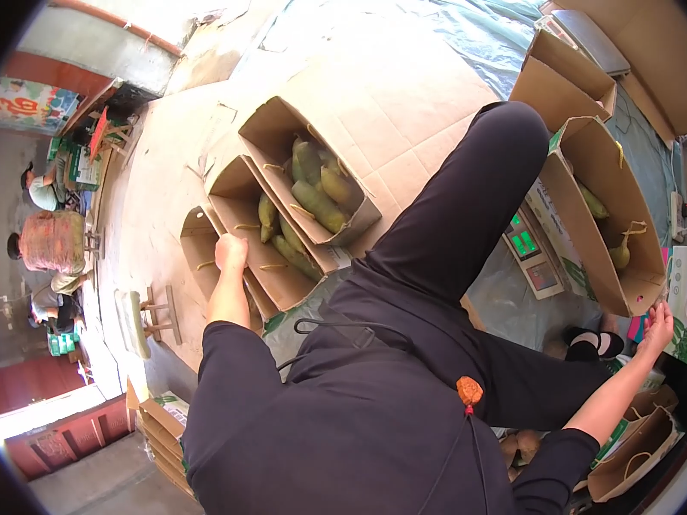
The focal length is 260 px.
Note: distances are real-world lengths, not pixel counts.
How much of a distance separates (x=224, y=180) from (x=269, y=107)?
21.0 cm

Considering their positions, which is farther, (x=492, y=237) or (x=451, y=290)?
(x=451, y=290)

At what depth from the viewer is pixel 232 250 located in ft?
1.64

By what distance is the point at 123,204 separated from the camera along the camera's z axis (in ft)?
4.17

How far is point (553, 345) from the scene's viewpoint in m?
0.56

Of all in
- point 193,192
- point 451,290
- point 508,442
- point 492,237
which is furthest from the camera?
point 193,192

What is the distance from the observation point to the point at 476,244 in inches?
12.88

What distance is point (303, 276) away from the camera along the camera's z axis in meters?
0.75

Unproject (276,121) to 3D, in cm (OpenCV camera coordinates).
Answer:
(-17.9, -35.3, 60.4)

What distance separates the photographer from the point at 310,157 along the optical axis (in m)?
0.61

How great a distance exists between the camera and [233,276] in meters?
0.45

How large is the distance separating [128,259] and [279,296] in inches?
54.46

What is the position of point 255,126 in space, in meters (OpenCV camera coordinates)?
(-0.222, -0.321, 0.565)

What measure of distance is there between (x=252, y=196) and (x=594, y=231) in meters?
0.78

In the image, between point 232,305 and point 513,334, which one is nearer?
point 232,305

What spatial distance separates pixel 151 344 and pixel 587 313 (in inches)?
78.73

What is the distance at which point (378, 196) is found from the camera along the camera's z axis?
2.341ft

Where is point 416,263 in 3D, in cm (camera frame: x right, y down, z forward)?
(9.9, 0.9, 35.0)

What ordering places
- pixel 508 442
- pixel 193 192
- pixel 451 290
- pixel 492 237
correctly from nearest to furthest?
pixel 492 237, pixel 451 290, pixel 508 442, pixel 193 192

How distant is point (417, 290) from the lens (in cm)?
36.2

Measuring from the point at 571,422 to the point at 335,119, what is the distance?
0.96 meters

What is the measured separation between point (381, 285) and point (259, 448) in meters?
0.27
